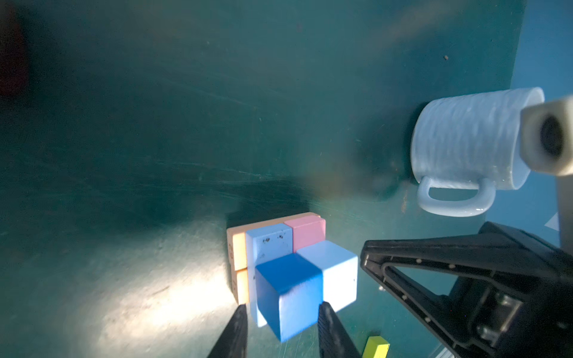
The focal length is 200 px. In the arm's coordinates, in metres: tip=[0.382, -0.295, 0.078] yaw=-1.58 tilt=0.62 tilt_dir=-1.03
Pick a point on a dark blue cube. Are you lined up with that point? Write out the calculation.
Dark blue cube: at (288, 279)
Spot straight below the gripper: (262, 292)
Gap right in the picture ≈ 0.013 m
Gap up in the picture ≈ 0.005 m
Picture right, in the arm's axes = (cos(yaw), sin(yaw)) = (cos(-1.58), sin(-1.58)) = (-0.009, -1.000)
Picture up, in the arm's axes = (-sin(yaw), cos(yaw)) = (1.000, -0.009)
Move = gap right × picture right + gap up × picture up = 0.013 × (-0.009, -1.000) + 0.005 × (1.000, -0.009) = (0.005, -0.013) m
New position = tip + move = (0.382, -0.295) + (0.005, -0.013) = (0.387, -0.308) m
Length of the move = √(0.005² + (-0.013)²) = 0.014 m
Lined up (within 0.02 m)? 0.014 < 0.02, so yes
